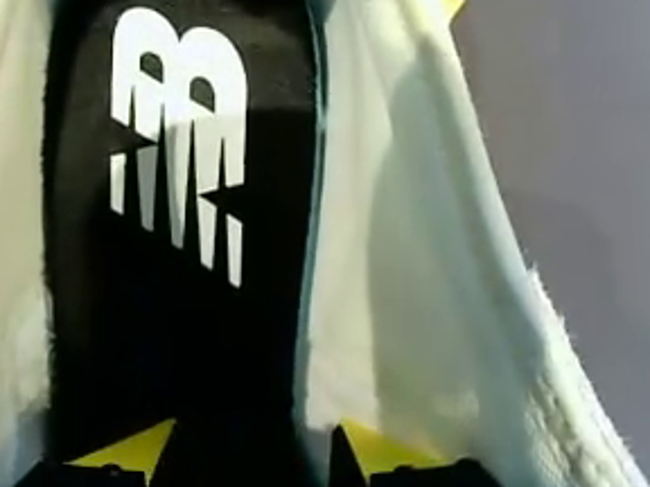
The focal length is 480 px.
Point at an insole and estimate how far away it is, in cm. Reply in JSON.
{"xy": [179, 140], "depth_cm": 9.8}
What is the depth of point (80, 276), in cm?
10.0
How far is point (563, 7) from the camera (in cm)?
13.7
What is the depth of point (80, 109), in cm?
9.6
